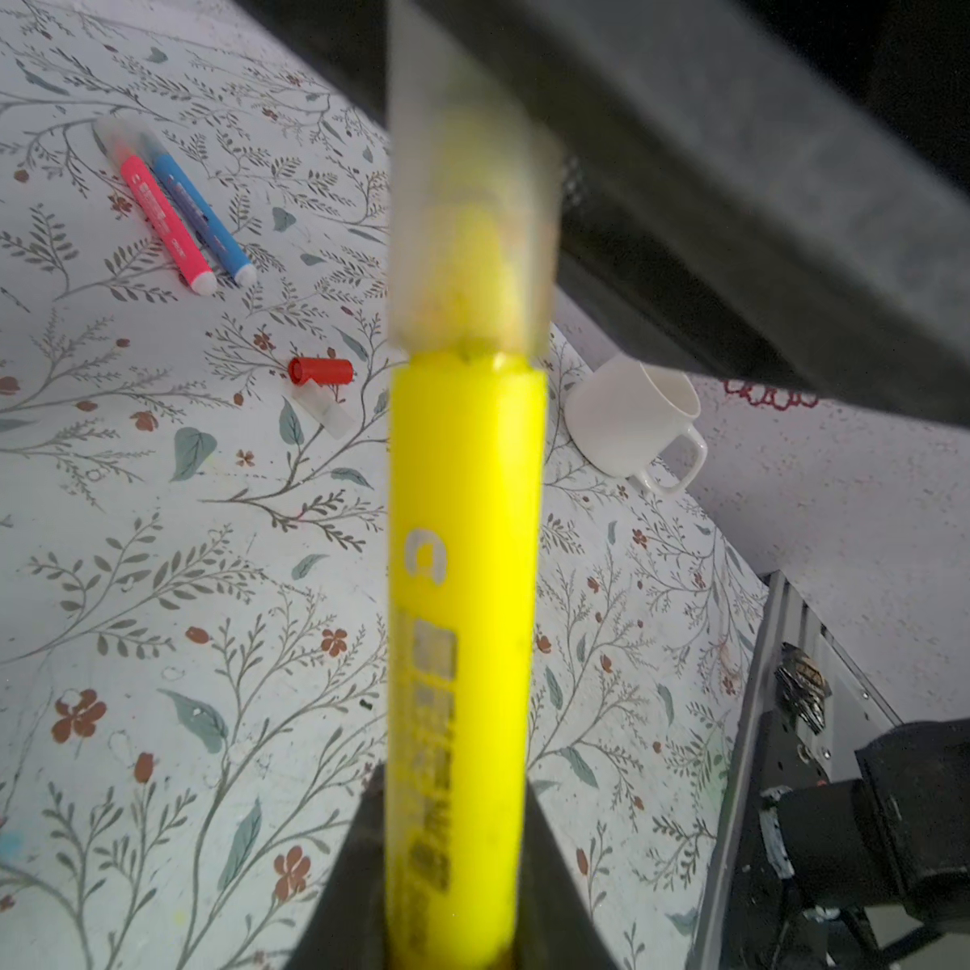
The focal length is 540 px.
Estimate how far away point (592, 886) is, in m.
0.281
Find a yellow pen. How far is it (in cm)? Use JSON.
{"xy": [462, 543], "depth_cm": 5.0}
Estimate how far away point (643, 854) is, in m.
0.310
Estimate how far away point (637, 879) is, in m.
0.299
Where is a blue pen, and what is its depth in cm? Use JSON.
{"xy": [187, 200], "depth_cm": 34.9}
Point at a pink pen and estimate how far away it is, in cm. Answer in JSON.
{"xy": [117, 143], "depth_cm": 34.2}
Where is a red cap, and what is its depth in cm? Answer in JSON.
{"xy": [306, 369], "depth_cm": 33.1}
